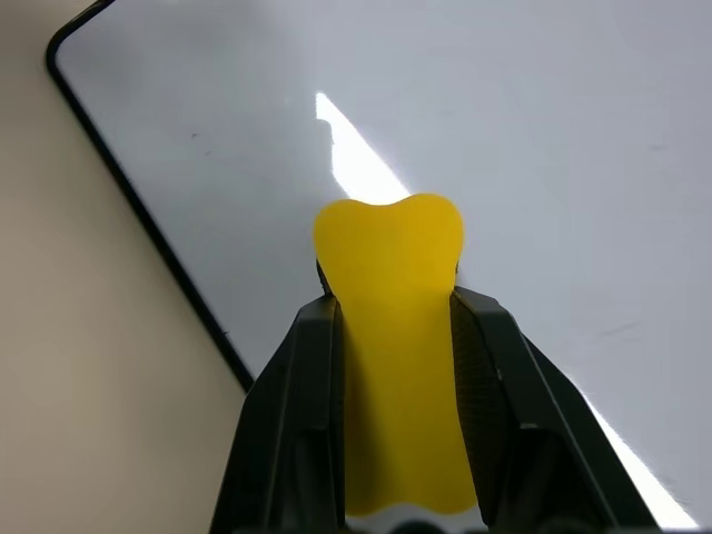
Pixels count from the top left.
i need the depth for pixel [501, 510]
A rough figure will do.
about 68 mm
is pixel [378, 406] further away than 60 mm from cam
yes
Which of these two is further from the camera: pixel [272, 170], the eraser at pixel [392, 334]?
pixel [272, 170]
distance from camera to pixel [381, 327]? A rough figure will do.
about 92 mm
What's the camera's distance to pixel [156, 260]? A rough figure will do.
about 149 mm
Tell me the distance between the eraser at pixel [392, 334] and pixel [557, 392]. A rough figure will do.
about 35 mm
